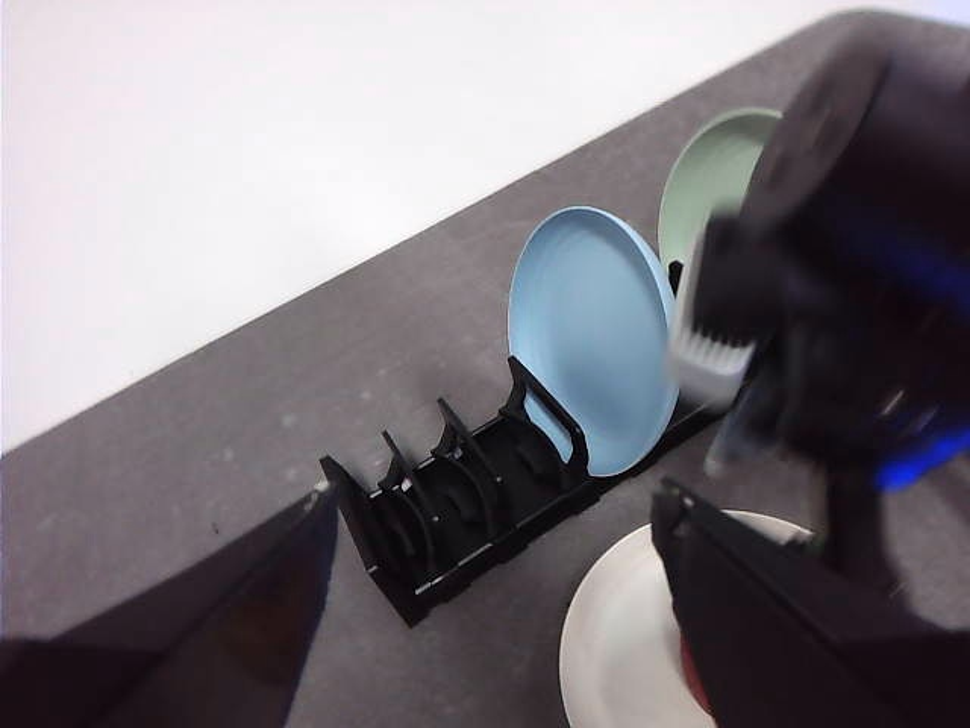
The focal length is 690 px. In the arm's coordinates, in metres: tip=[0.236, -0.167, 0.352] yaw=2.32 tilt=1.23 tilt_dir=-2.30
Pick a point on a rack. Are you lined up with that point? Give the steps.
Rack: at (456, 502)
Where the gripper would land if lowered straight down: below the image
Offset right in the image ≈ -0.116 m
Offset up in the image ≈ 0.266 m
Image right, in the arm's axes = (cos(yaw), sin(yaw)) = (cos(2.32), sin(2.32)) = (-0.681, 0.732)
Image up, in the arm's axes = (-sin(yaw), cos(yaw)) = (-0.732, -0.681)
Move = offset right × image right + offset up × image up = -0.116 × (-0.681, 0.732) + 0.266 × (-0.732, -0.681) = (-0.116, -0.266) m
New position = tip + move = (0.236, -0.167) + (-0.116, -0.266) = (0.120, -0.433) m
Length of the move = √((-0.116)² + (-0.266)²) = 0.290 m
Lined up (within 0.02 m)? 0.290 ≥ 0.02, so no
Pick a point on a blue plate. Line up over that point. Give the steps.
Blue plate: at (594, 338)
Where the gripper would land if lowered straight down: below the image
Offset right in the image ≈ 0.018 m
Offset up in the image ≈ 0.341 m
Image right, in the arm's axes = (cos(yaw), sin(yaw)) = (cos(2.32), sin(2.32)) = (-0.681, 0.732)
Image up, in the arm's axes = (-sin(yaw), cos(yaw)) = (-0.732, -0.681)
Move = offset right × image right + offset up × image up = 0.018 × (-0.681, 0.732) + 0.341 × (-0.732, -0.681) = (-0.262, -0.219) m
New position = tip + move = (0.236, -0.167) + (-0.262, -0.219) = (-0.026, -0.386) m
Length of the move = √((-0.262)² + (-0.219)²) = 0.341 m
Lined up before moving (within 0.02 m)? 0.341 ≥ 0.02, so no
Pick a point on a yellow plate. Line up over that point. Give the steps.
Yellow plate: at (614, 654)
Where the gripper would land if lowered straight down: below the image
Offset right in the image ≈ -0.008 m
Offset up in the image ≈ 0.135 m
Image right, in the arm's axes = (cos(yaw), sin(yaw)) = (cos(2.32), sin(2.32)) = (-0.681, 0.732)
Image up, in the arm's axes = (-sin(yaw), cos(yaw)) = (-0.732, -0.681)
Move = offset right × image right + offset up × image up = -0.008 × (-0.681, 0.732) + 0.135 × (-0.732, -0.681) = (-0.093, -0.098) m
New position = tip + move = (0.236, -0.167) + (-0.093, -0.098) = (0.143, -0.265) m
Length of the move = √((-0.093)² + (-0.098)²) = 0.135 m
Lined up before moving (within 0.02 m)? 0.135 ≥ 0.02, so no
